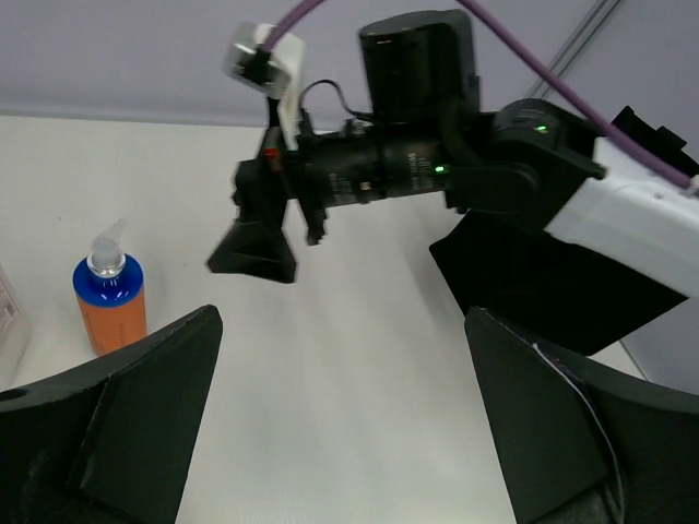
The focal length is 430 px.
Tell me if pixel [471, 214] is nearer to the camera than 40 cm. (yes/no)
No
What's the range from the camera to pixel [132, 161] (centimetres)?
Approx. 61.2 cm
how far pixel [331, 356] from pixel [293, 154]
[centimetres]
Approx. 32.1 cm
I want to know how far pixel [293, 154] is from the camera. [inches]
Approx. 11.4 in
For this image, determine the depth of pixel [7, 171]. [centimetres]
Approx. 53.5 cm
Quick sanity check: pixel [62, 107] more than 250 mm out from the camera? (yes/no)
Yes
